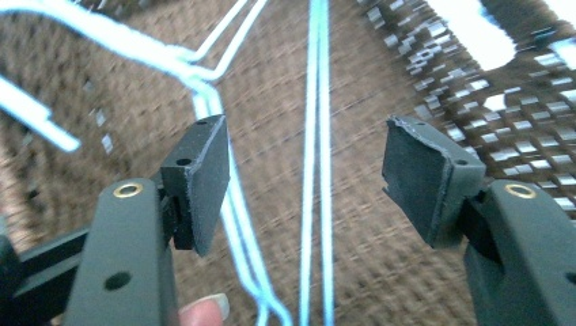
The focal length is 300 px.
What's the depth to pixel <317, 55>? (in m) approximately 0.259 meters
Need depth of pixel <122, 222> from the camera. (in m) approximately 0.063 meters
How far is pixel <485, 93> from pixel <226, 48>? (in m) approximately 0.203 meters
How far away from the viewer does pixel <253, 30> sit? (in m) approximately 0.263 meters
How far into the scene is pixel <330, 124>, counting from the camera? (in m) approximately 0.243 meters
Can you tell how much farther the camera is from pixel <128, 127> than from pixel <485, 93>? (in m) approximately 0.032 meters
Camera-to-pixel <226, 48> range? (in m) approximately 0.256 meters
